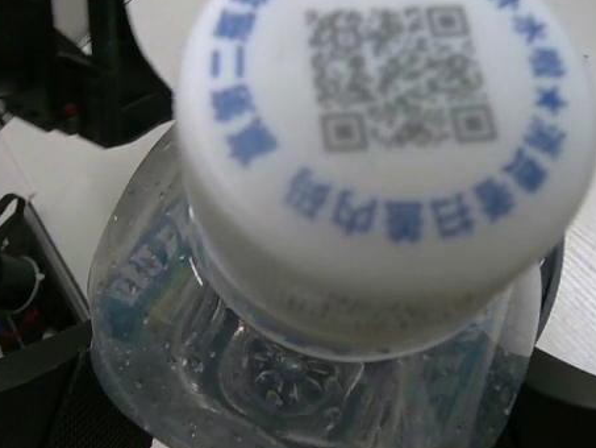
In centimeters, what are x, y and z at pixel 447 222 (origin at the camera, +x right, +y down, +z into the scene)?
(1.6, 0.0, 5.4)

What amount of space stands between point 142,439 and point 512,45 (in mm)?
114

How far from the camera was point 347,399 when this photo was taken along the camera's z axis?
8.3 centimetres

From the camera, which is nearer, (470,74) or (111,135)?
(470,74)

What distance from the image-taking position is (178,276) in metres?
0.083

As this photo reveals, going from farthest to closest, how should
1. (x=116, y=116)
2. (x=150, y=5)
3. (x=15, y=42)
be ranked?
(x=150, y=5), (x=116, y=116), (x=15, y=42)

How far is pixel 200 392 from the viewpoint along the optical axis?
0.086 meters

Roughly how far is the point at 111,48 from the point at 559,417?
309 millimetres

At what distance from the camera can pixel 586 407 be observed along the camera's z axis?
5.8cm

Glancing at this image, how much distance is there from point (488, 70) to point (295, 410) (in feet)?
0.193

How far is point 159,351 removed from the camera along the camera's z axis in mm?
87

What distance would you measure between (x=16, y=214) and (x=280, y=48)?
66.5 centimetres

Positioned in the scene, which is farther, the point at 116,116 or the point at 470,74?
the point at 116,116

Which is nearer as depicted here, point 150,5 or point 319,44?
point 319,44

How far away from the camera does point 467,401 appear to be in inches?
3.34

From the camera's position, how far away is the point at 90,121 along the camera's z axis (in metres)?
0.328

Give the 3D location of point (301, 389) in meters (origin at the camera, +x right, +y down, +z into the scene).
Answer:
(0.001, 0.027, 0.083)

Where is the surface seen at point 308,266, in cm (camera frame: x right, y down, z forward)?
(0.1, 0.4, 5.4)

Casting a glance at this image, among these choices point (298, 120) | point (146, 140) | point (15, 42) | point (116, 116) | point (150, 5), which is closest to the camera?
point (298, 120)

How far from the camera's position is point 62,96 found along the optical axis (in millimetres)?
317

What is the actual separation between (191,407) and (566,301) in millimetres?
396

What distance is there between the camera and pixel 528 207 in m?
0.055
